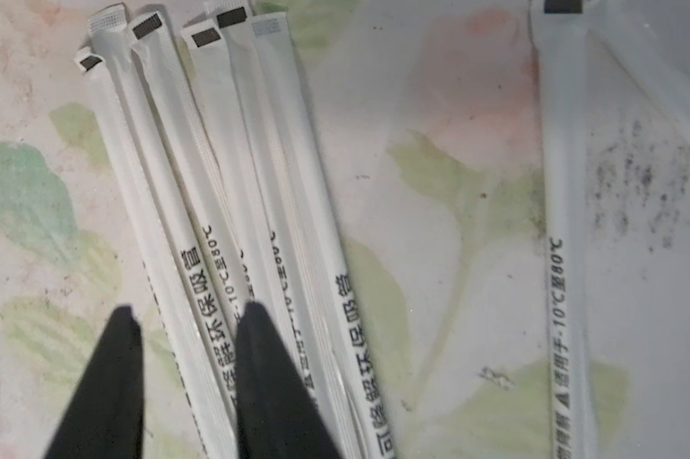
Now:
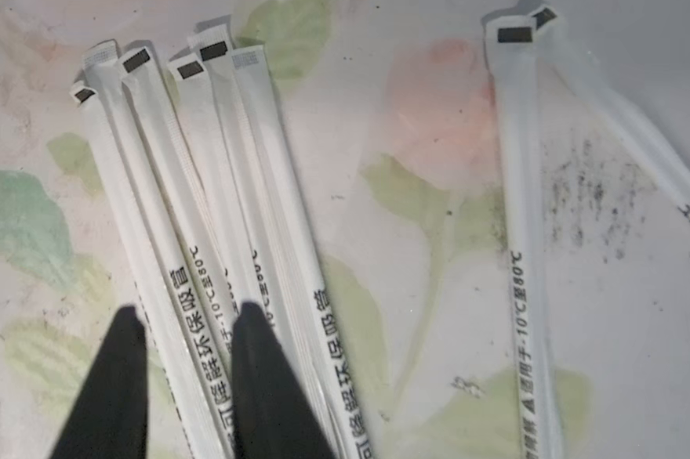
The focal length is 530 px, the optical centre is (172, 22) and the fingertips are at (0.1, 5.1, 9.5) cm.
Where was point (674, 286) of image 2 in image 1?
out of view
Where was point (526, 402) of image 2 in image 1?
[559, 396]
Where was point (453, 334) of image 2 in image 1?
[483, 323]
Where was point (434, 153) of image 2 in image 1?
[469, 132]
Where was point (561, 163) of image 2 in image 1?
[608, 145]
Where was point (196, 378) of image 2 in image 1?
[207, 363]
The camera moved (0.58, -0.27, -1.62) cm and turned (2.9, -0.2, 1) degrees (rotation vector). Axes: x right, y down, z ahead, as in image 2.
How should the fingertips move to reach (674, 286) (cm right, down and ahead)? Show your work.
Same point in image 1: out of view, so can't triangulate
Depth ≈ 16.8 cm
Right of the camera ≈ 16.0 cm
Down from the camera ≈ 7.8 cm
Offset = (right, down, depth) − fingertips = (16.0, 7.8, 16.8) − (0.1, 5.1, 9.5) = (15.9, 2.7, 7.3) cm
If I closed now, would that point be between the fingertips? no
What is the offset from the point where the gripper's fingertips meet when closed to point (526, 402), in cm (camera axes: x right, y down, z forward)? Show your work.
Same point in image 1: (559, 396)
Lens distortion: small
Without the rotation = (559, 396) rotated by (-2.9, 0.2, -1) degrees = (584, 432)
Parallax in x = 584 − 526 = 58 px
Pixels from centre = 584 − 172 = 412 px
Depth = (focal length × move right − pixels from centre × move ahead) / parallax = (530 × 0.58 − 412 × (-1.62)) / 58 = (307.4 − (-667.44)) / 58 = 974.84 / 58 = 16.8 cm
Right of the camera ≈ 11.2 cm
Down from the camera ≈ 11.3 cm
Offset = (right, down, depth) − fingertips = (11.2, 11.3, 16.8) − (0.1, 5.1, 9.5) = (11.1, 6.2, 7.3) cm
If I closed now, would that point be between the fingertips? no
